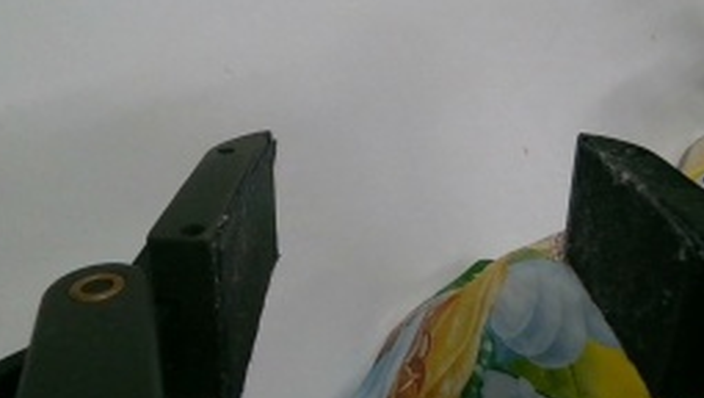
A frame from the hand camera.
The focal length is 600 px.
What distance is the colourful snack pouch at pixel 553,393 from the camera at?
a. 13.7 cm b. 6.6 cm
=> a
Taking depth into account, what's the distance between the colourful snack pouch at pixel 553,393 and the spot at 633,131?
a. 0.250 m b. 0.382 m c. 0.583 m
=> a
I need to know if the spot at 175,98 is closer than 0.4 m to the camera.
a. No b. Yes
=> b
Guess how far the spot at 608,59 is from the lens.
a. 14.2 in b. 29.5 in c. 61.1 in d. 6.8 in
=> a
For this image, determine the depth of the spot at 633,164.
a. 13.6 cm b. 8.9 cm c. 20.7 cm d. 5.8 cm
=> b
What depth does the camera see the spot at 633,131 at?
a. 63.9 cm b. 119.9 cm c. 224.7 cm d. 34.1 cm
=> d
